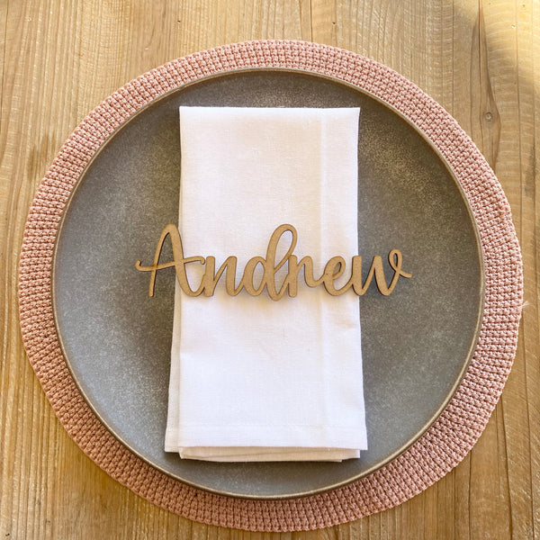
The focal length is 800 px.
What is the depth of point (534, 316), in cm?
55.8
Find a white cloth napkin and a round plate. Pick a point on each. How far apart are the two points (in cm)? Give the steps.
White cloth napkin: at (263, 337), depth ≈ 51.1 cm
Round plate: at (391, 324), depth ≈ 53.0 cm
Offset across the image ≈ 8.5 cm
Depth offset = 53.0 - 51.1 = 1.9 cm
Distance = sqrt(offset across the image^2 + depth offset^2) = sqrt(8.5^2 + 1.9^2) = 8.7 cm
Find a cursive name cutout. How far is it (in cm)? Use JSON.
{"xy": [270, 270], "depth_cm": 50.7}
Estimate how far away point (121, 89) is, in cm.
55.9
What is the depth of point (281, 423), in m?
0.504
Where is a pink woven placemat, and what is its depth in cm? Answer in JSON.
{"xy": [451, 419], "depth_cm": 53.8}
